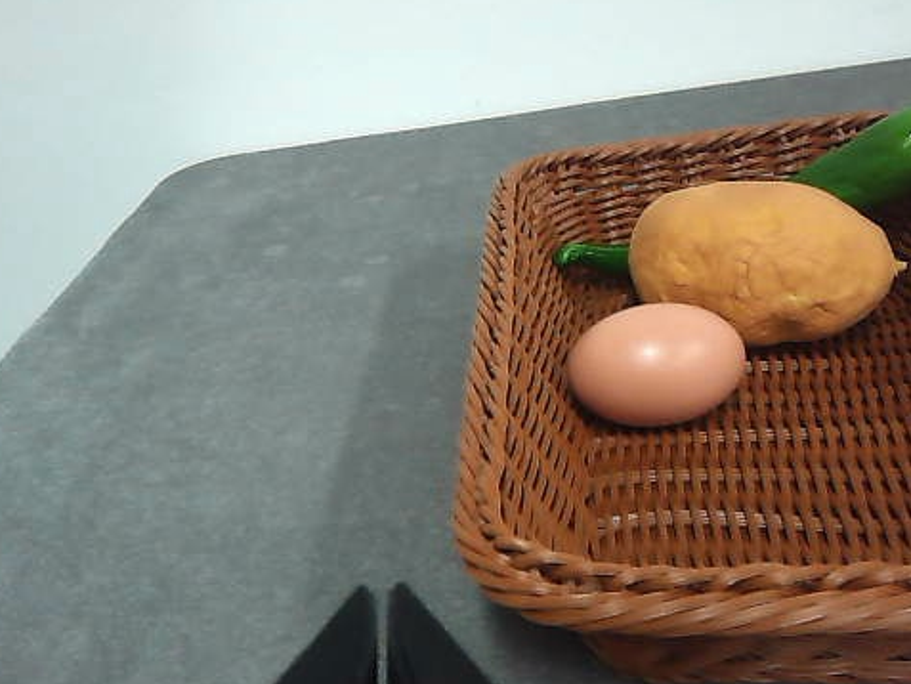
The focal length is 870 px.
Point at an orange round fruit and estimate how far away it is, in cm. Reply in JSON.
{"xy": [764, 260], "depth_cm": 30.7}
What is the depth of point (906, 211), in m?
0.363
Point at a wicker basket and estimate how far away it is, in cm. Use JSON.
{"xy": [522, 555], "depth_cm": 20.6}
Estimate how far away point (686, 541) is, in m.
0.267
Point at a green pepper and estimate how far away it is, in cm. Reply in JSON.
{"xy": [889, 155], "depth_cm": 34.3}
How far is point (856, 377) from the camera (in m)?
0.319
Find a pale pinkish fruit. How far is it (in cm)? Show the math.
Position in the image: (656, 365)
Edges: (566, 377), (745, 352)
Apparent span = √((745 − 566)² + (377 − 352)²) = 181 px
Actual span ≈ 6.0 cm
Distance = focal length × actual span ÷ apparent span = 870 × 6.0 ÷ 181 = 28.8 cm
